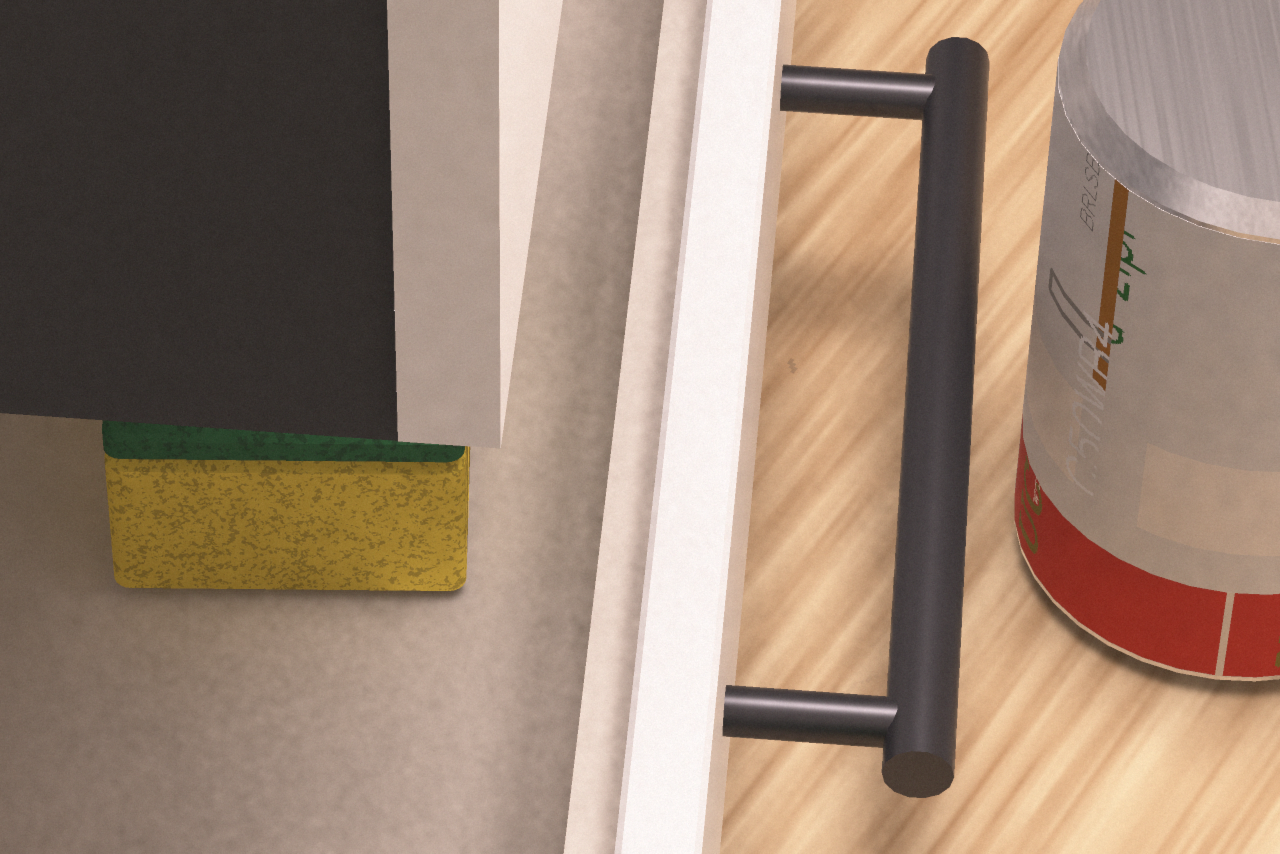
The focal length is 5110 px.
Point <815, 145> sits 95.3cm from the camera.
Of the pair point <105, 108> and point <815, 410>, the one farther out is point <815, 410>.
Relative to the camera, point <963, 40> sits at a depth of 88.0cm.
Looking through the camera, point <942, 427> is about 81.5cm away.
